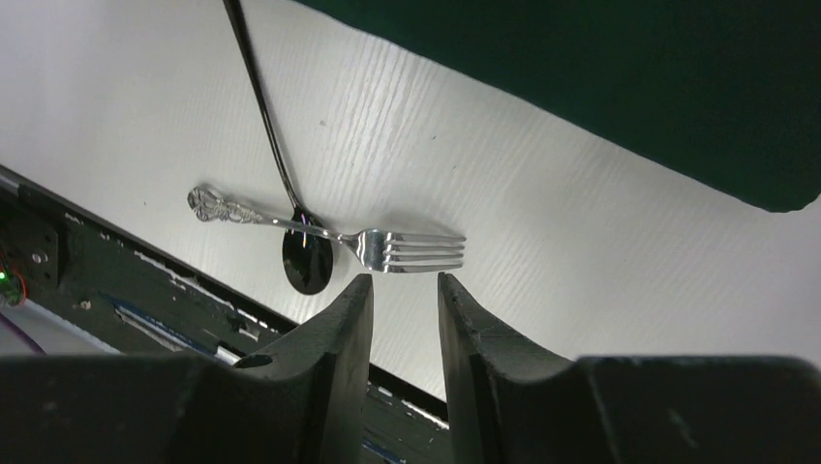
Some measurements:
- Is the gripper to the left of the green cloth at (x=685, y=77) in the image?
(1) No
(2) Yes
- 2
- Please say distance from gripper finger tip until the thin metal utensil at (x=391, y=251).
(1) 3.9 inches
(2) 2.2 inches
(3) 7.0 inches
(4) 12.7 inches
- 1
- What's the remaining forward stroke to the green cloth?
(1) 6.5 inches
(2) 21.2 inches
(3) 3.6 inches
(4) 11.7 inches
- 3
